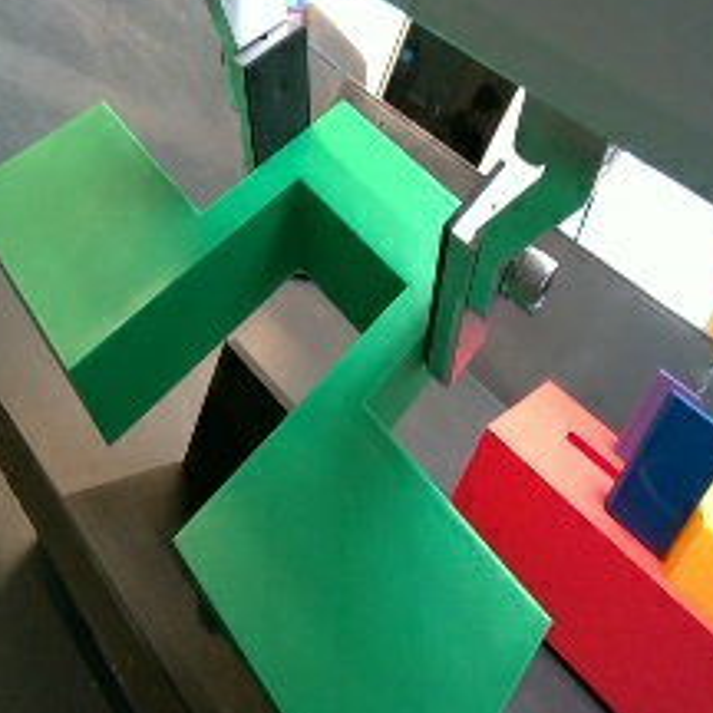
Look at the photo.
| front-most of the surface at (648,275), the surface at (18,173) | The surface at (18,173) |
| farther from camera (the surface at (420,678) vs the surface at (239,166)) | The surface at (239,166) |
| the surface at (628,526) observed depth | 26.5 cm |
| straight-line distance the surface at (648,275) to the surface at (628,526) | 85.3 cm |
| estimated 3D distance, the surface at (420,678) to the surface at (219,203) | 10.6 cm |
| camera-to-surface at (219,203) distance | 14.5 cm |
